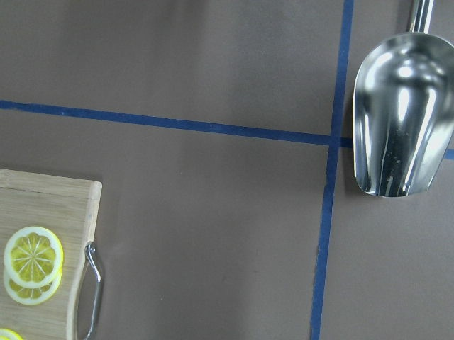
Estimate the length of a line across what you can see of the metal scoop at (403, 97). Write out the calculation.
Physical size ≈ 14.8 cm
Edges: (403, 33), (403, 195)
Apparent size = 195 − 33 = 162 px
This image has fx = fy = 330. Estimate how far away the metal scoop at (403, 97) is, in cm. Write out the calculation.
Distance = focal length × physical size / apparent size = 330 × 14.8 / 162 = 30.1 cm
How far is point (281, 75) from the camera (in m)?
0.344
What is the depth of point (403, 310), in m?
0.315
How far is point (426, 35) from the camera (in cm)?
28.9
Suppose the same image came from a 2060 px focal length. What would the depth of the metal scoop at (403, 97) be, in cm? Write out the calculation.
Distance = focal length × physical size / apparent size = 2060 × 14.8 / 162 = 188.2 cm
